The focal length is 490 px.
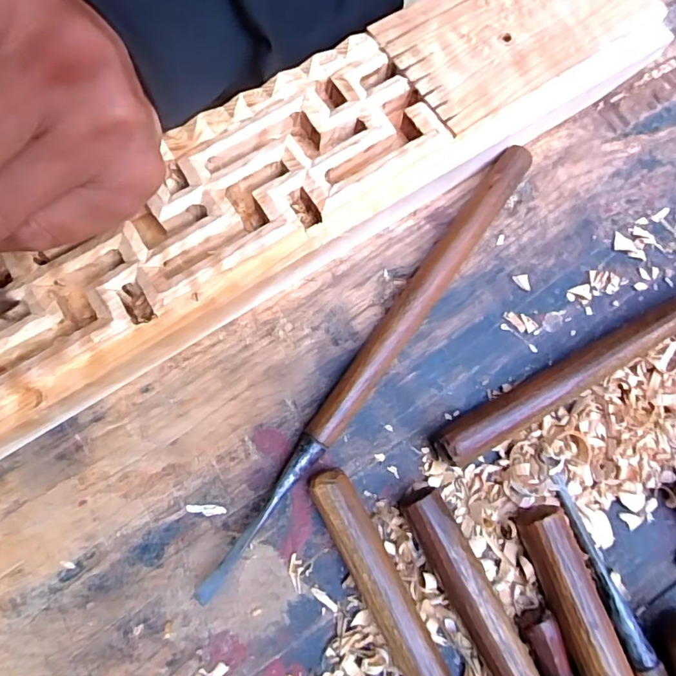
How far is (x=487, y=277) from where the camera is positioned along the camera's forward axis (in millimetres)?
239

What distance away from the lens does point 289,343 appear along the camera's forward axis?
0.742 feet

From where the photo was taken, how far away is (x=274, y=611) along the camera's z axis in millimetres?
199

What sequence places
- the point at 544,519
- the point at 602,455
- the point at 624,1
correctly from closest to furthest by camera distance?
the point at 544,519 → the point at 602,455 → the point at 624,1

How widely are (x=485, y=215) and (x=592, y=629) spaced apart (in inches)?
7.03

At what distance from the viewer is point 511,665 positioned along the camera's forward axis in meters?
0.183

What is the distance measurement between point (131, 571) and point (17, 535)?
0.050m

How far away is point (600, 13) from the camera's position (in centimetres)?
24.5

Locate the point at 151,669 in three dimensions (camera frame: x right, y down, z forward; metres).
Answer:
(-0.073, 0.130, 0.192)

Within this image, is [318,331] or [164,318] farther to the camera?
[318,331]

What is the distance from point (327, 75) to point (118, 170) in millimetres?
120

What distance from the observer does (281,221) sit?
208 mm

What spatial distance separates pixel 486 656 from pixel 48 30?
0.252 meters

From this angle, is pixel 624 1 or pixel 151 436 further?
pixel 624 1

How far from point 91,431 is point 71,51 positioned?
0.147m

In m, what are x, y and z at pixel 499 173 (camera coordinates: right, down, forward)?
(0.078, -0.079, 0.235)

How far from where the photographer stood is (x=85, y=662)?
0.628ft

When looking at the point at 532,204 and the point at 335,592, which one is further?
the point at 532,204

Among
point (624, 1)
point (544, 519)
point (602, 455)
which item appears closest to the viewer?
point (544, 519)

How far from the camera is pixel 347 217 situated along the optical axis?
216 millimetres

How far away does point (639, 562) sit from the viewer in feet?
0.692

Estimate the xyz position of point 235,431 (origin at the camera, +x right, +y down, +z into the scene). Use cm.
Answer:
(-4.5, 4.1, 21.5)

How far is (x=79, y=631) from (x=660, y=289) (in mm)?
303
